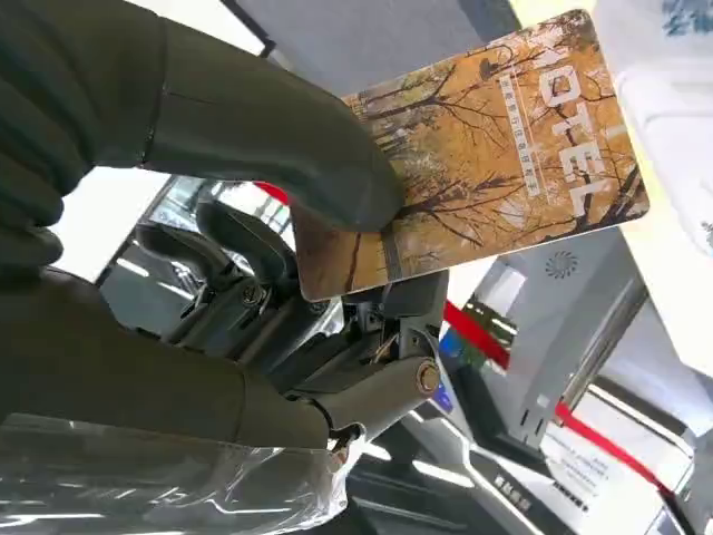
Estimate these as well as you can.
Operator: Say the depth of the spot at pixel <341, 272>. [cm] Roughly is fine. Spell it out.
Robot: thirteen centimetres
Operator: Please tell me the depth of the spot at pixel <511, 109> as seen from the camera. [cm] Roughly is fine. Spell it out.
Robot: eleven centimetres
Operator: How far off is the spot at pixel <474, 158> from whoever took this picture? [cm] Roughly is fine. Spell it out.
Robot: eleven centimetres
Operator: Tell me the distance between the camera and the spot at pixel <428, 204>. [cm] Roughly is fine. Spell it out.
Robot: twelve centimetres
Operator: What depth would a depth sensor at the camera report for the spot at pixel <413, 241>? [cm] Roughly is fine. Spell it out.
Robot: twelve centimetres
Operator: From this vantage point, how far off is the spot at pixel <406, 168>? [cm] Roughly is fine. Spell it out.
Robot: twelve centimetres
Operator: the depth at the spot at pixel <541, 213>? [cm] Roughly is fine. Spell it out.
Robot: eleven centimetres
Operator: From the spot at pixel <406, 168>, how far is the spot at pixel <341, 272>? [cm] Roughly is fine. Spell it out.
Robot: three centimetres
